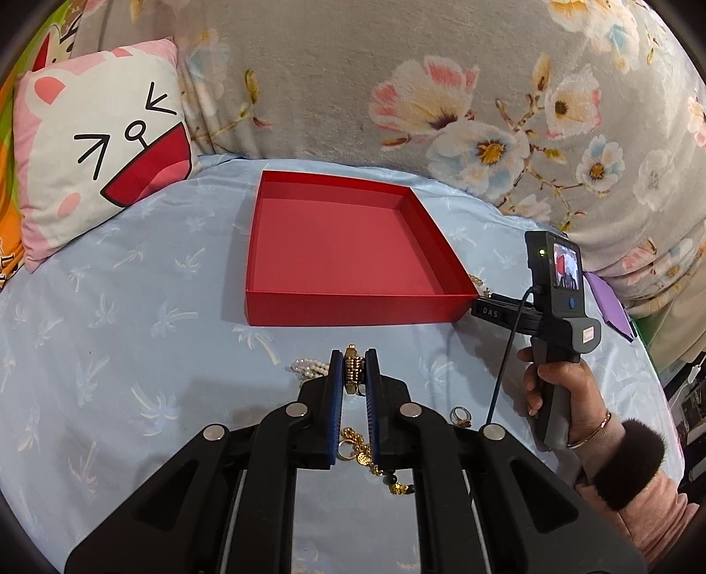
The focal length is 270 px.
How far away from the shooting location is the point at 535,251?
21.9 cm

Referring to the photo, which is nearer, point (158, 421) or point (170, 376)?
point (158, 421)

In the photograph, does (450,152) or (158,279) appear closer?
(158,279)

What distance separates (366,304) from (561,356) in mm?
195

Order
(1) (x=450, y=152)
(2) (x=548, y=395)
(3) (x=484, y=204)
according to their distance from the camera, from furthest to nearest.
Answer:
1. (3) (x=484, y=204)
2. (1) (x=450, y=152)
3. (2) (x=548, y=395)

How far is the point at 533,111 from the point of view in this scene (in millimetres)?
356

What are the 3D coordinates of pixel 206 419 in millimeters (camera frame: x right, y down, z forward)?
(-111, 101, 166)

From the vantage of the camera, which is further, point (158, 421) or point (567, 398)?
point (567, 398)

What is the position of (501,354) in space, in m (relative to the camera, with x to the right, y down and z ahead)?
(0.183, 0.084, 0.291)

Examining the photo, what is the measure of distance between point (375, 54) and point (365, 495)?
561 mm

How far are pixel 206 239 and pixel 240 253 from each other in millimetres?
55

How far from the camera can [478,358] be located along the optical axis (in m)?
0.279

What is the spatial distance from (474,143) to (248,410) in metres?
0.565

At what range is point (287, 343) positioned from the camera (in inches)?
9.37

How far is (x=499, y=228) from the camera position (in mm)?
496

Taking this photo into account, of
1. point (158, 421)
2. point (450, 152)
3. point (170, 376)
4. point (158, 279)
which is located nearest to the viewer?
point (158, 421)

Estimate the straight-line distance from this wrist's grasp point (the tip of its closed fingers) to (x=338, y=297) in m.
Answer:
0.105

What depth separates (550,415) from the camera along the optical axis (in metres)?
0.197

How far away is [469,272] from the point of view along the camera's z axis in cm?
39.7

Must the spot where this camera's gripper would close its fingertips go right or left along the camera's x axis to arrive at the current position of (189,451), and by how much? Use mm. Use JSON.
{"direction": "left", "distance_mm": 39}

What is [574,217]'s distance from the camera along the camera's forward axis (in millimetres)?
537

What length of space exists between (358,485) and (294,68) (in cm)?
55.9

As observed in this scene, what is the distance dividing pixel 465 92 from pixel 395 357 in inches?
18.01

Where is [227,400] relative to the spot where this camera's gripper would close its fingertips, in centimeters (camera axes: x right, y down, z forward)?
(-9.9, 5.4, 5.3)

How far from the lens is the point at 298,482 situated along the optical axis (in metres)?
0.153

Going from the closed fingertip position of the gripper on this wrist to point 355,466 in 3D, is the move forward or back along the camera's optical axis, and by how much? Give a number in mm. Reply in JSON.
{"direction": "forward", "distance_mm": 42}

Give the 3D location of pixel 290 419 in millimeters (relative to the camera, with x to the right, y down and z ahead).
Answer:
(-17, 37, 67)
